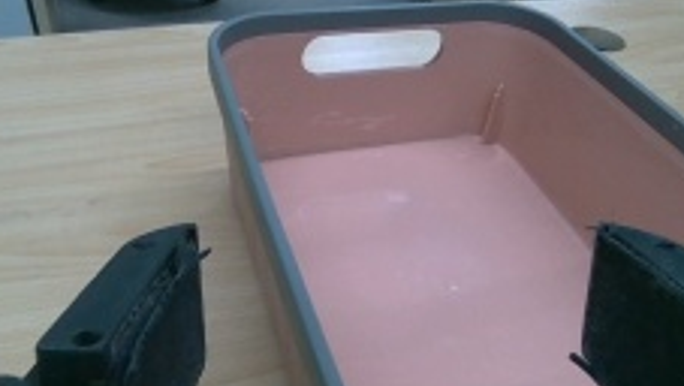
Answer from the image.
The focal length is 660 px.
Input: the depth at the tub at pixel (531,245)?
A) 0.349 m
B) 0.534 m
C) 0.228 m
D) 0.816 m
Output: A) 0.349 m
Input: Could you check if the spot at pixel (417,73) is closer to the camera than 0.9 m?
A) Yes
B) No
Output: A) Yes
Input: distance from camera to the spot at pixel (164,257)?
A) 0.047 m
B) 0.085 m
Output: B) 0.085 m
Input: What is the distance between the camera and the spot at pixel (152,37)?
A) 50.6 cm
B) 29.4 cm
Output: A) 50.6 cm
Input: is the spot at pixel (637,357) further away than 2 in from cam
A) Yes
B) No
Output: A) Yes
